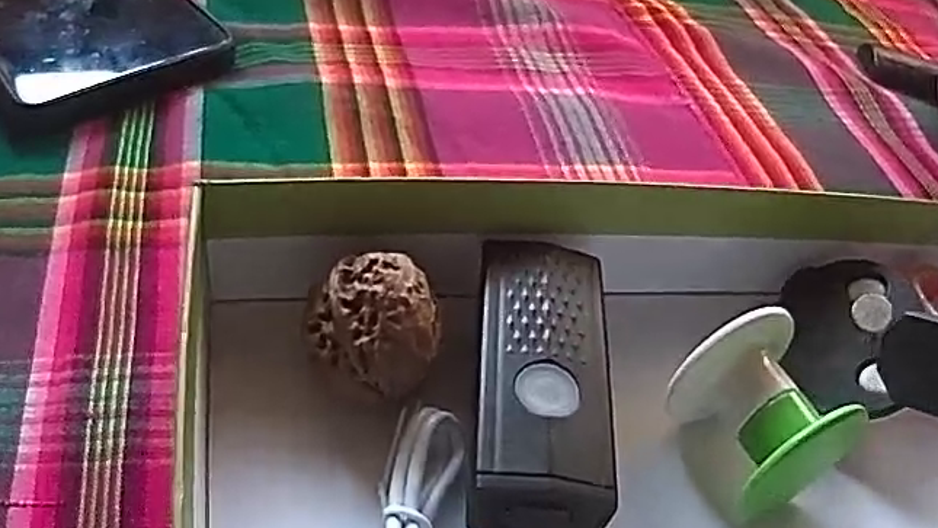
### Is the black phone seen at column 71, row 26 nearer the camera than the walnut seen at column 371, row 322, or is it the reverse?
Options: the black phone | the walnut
the walnut

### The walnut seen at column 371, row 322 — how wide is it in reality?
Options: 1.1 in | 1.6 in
1.1 in

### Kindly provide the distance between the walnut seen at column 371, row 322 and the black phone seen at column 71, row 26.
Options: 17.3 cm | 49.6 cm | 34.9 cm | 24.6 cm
17.3 cm

